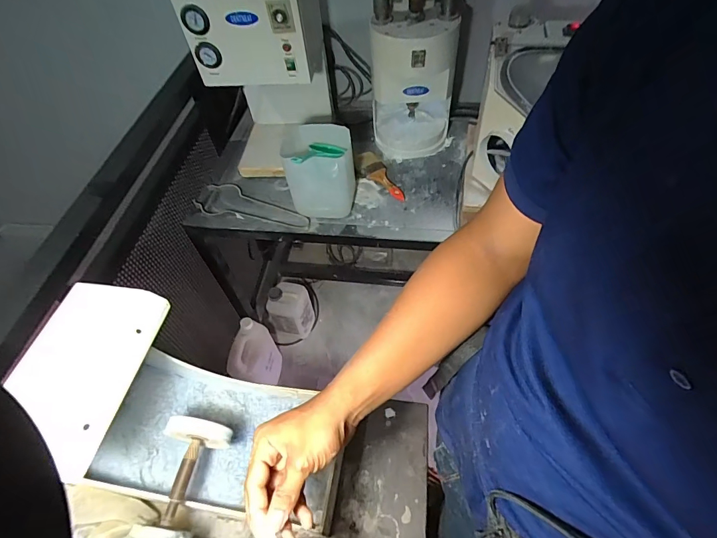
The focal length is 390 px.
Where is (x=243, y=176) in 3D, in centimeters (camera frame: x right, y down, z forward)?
(-30.6, -24.7, 104.8)

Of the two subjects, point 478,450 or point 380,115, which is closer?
point 478,450

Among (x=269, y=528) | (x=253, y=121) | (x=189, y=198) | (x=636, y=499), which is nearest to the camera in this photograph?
(x=636, y=499)

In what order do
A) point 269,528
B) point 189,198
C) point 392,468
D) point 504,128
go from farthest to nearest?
point 189,198, point 504,128, point 392,468, point 269,528

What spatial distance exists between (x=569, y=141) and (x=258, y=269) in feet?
4.30

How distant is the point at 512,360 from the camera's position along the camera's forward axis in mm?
354

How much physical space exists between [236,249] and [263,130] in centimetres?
45.8

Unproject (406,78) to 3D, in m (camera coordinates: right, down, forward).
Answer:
(0.112, -0.445, 0.917)

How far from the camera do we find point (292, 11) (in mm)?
735

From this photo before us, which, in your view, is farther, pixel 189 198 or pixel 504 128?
pixel 189 198

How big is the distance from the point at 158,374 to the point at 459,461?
486mm

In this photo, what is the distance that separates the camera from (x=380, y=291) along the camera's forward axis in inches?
64.26

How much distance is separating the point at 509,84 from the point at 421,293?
51.5 cm

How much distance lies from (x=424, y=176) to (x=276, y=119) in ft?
1.54

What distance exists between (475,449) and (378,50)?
0.82 m

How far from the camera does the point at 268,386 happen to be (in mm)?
656

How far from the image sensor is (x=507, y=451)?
0.35 m

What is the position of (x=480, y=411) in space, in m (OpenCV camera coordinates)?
(0.124, 0.144, 0.397)

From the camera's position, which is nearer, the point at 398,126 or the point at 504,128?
the point at 504,128

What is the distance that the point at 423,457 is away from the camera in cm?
61.9

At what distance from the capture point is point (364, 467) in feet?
2.04

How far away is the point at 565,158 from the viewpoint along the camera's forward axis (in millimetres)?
286

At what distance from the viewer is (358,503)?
59.3 centimetres
